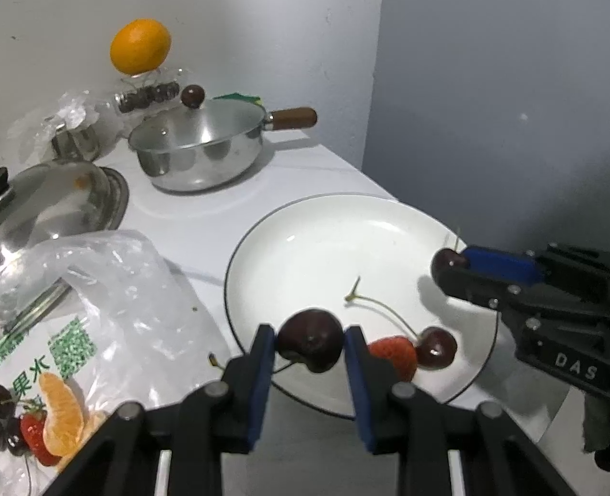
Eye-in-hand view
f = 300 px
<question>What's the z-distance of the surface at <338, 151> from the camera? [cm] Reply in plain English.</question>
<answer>From where the picture was taken, the surface at <338, 151> is about 79.7cm away.</answer>
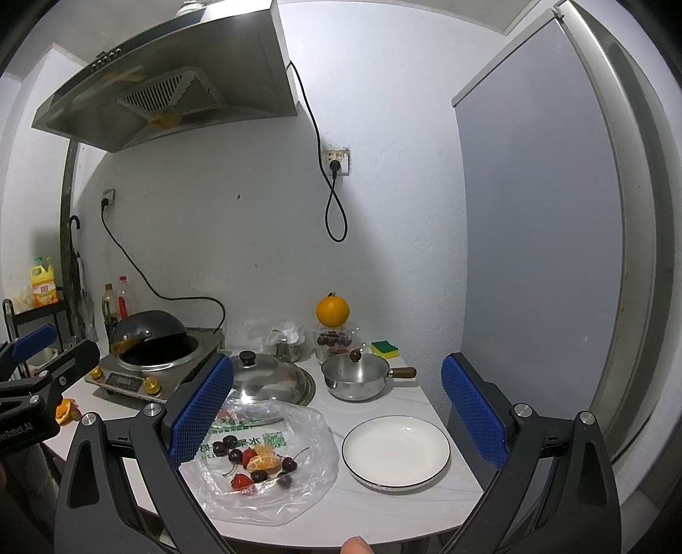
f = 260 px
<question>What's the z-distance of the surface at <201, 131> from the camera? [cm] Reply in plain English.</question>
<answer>From where the picture was taken, the surface at <201, 131> is about 79.1cm away.</answer>
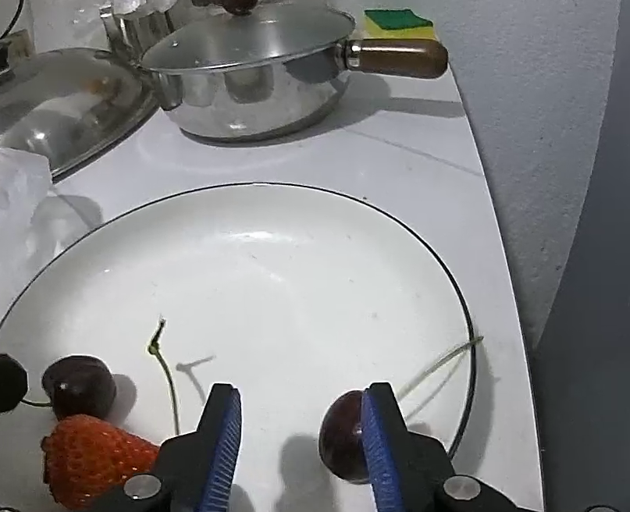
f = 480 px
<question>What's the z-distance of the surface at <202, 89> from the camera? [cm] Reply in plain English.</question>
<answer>From where the picture was taken, the surface at <202, 89> is about 30.5cm away.</answer>
